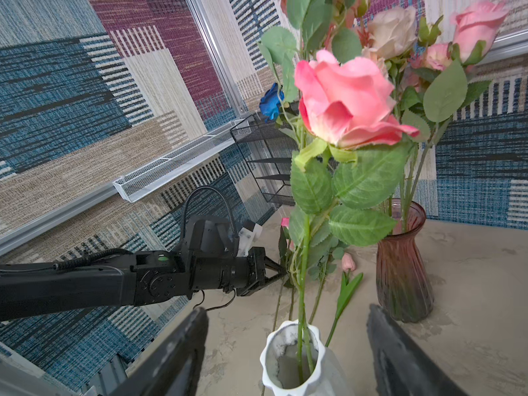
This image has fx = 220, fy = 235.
Q1. Where should a text box go to avoid covering the vase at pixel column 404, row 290, right or left?
A1. left

Q2. If you had to nudge the vase out of the gripper's reach, which direction, left or right, in the camera frame would you nudge it?
A2. right

